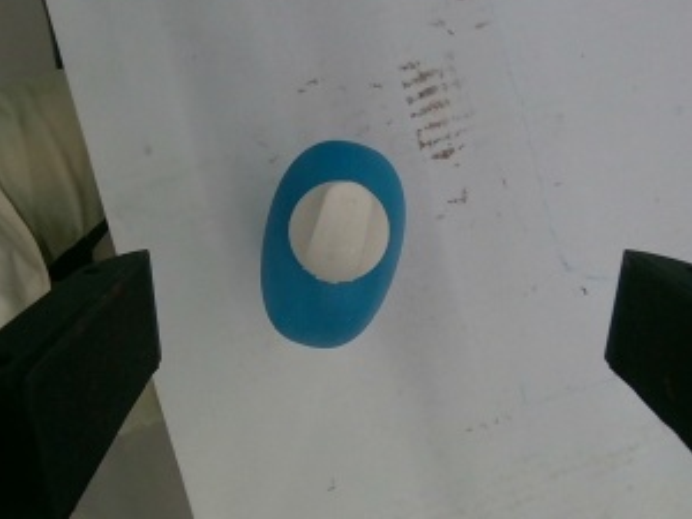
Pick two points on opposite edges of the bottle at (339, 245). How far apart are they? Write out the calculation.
Physical span ≈ 5.0 cm
Edges: (267, 228), (397, 260)
Apparent span = √((397 - 267)² + (260 - 228)²) = 134 px
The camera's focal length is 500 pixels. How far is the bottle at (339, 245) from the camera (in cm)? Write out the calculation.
Distance from the camera = focal length · physical span / apparent span = 500 · 5.0 / 134 = 18.7 cm
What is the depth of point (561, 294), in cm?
36.1
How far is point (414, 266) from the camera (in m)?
0.357
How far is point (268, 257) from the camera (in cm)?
19.0
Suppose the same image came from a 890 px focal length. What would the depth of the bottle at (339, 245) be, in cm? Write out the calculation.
Distance from the camera = focal length · physical span / apparent span = 890 · 5.0 / 134 = 33.2 cm
